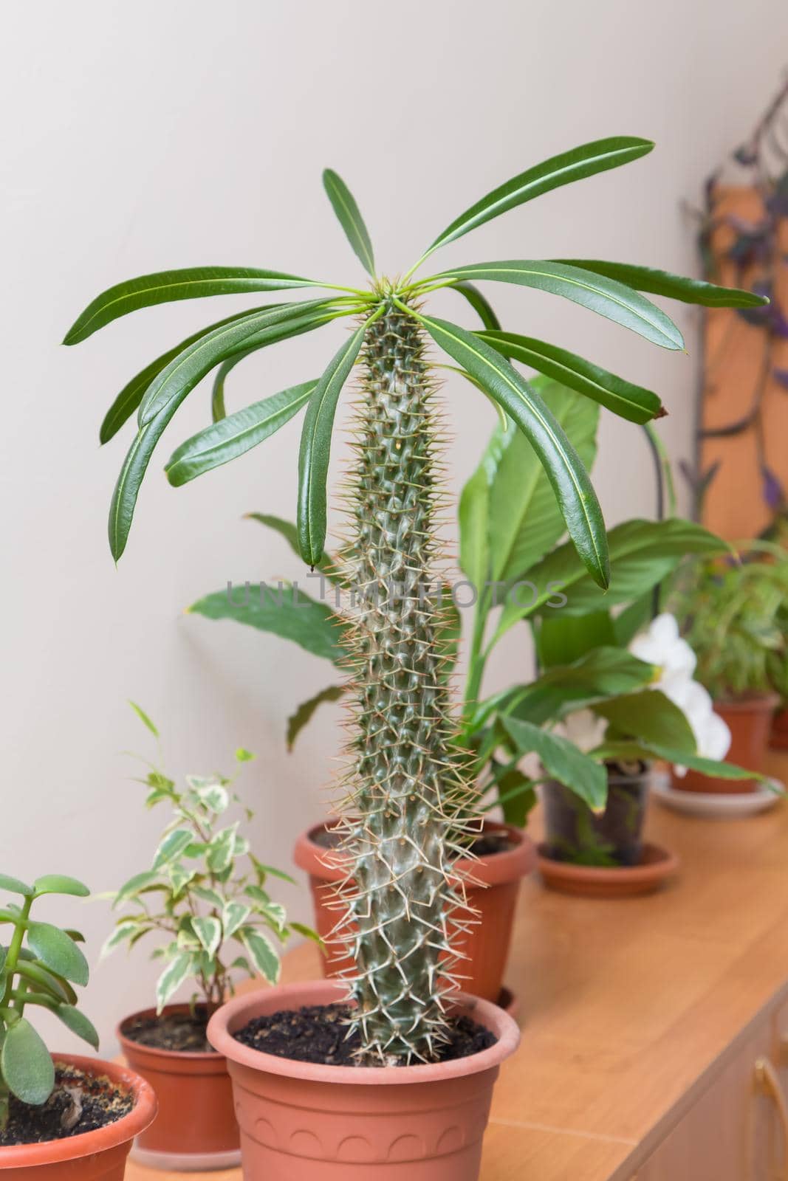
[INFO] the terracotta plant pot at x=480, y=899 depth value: 56.0in
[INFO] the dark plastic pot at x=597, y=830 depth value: 70.0in
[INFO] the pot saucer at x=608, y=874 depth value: 69.1in
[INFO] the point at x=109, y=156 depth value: 53.5in
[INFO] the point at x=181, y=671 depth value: 57.5in
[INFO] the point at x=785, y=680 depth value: 90.1in
